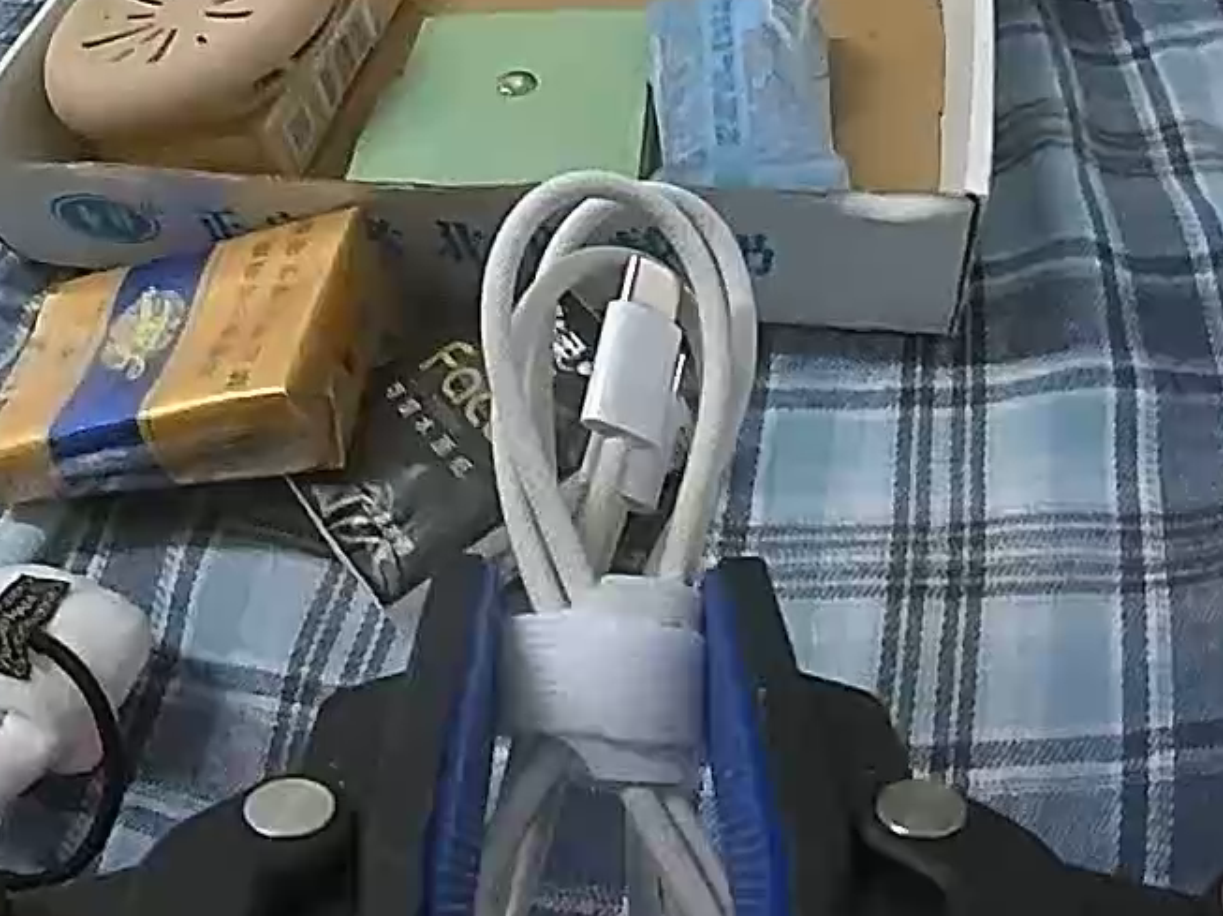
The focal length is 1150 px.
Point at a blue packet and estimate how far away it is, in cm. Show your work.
Pixel: (748, 102)
Opposite edges: (654, 100), (830, 85)
Apparent size = sqrt((830 - 654)^2 + (100 - 85)^2) = 177 px
Real size: about 3.8 cm
Distance = focal length * real size / apparent size = 1150 * 3.8 / 177 = 24.7 cm
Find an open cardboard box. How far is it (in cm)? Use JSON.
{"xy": [967, 55], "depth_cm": 22.3}
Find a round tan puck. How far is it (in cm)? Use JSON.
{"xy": [190, 51], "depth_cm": 25.7}
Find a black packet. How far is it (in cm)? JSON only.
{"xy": [420, 467], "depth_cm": 19.6}
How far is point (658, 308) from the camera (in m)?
0.136
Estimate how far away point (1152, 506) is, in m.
0.189
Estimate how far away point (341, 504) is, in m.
0.195
